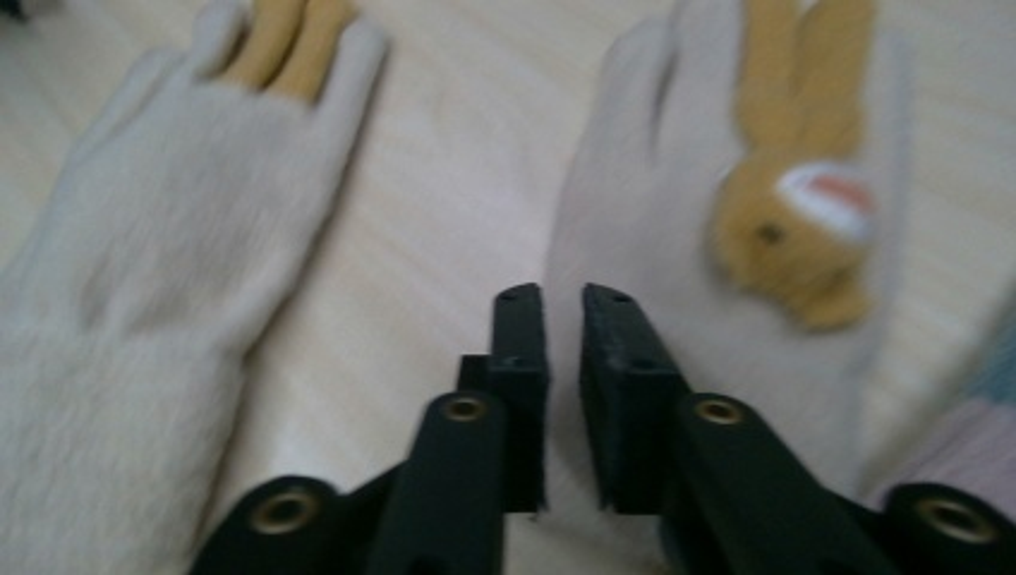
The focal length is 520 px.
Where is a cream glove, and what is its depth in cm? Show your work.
Position in the image: (147, 281)
Opposite edges: (33, 235), (262, 328)
Span in the image = √((262 - 33)² + (328 - 235)²) = 247 px
True span ≈ 6.5 cm
Depth = focal length · true span / span in the image = 520 · 6.5 / 247 = 13.7 cm
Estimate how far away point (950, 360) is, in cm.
13.5
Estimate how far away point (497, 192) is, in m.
0.165
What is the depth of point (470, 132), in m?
0.176
